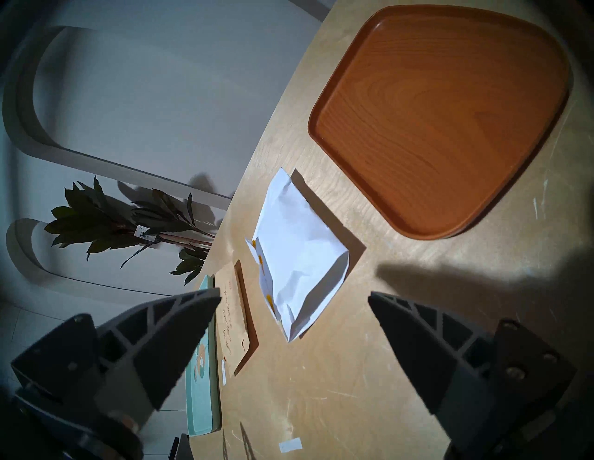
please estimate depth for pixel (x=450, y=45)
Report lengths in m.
approximately 0.14 meters
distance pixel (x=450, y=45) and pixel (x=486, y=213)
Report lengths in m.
approximately 0.14 meters
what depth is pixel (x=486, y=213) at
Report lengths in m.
approximately 0.11 meters
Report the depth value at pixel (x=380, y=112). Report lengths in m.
approximately 0.19 meters
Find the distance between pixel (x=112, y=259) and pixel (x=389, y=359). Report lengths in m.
approximately 2.33 meters
